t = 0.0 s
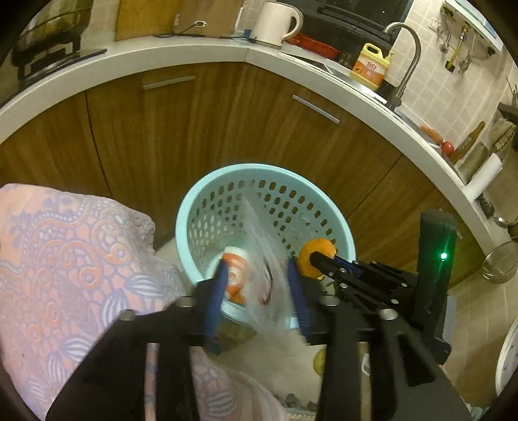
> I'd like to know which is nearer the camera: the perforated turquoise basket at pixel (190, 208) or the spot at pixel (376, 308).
The spot at pixel (376, 308).
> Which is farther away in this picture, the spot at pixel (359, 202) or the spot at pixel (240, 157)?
The spot at pixel (240, 157).
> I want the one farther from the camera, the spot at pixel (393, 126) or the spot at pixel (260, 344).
The spot at pixel (260, 344).
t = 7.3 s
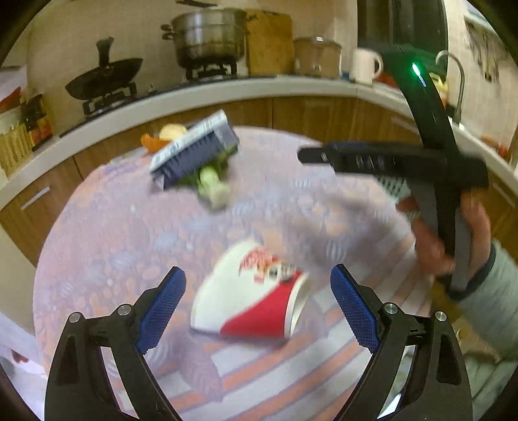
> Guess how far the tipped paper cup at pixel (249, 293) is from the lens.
12.9 centimetres.
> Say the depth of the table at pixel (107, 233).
20.7 centimetres.
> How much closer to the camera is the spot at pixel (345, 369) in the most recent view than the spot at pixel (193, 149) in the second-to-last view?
50.1 centimetres.
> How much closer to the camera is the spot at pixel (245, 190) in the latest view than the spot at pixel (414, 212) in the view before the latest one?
16.1 centimetres.
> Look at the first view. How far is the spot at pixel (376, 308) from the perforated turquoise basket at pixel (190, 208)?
24.2 centimetres.
